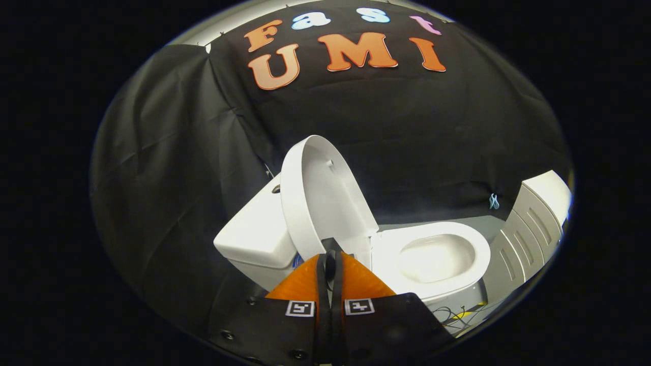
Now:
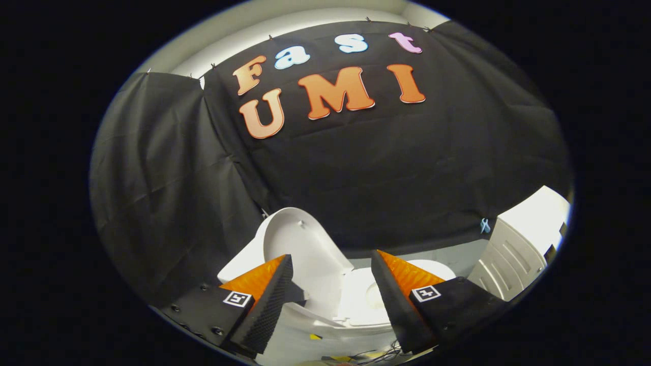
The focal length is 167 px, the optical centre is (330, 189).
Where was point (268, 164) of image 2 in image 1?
[276, 117]
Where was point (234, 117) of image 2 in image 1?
[240, 73]
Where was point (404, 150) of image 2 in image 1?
[425, 111]
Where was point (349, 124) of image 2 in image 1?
[371, 79]
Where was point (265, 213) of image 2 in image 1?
[269, 170]
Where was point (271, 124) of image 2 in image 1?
[284, 75]
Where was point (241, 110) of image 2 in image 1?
[250, 64]
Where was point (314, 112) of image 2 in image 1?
[334, 64]
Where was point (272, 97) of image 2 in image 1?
[287, 51]
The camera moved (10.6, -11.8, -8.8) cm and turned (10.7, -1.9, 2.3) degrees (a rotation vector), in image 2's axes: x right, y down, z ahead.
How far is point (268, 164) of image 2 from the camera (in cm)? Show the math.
Same point in image 1: (276, 117)
Lens distortion: too large to triangulate
Depth ~ 104.8 cm
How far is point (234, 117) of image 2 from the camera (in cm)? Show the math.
Same point in image 1: (240, 73)
Lens distortion: too large to triangulate
Depth ~ 96.0 cm
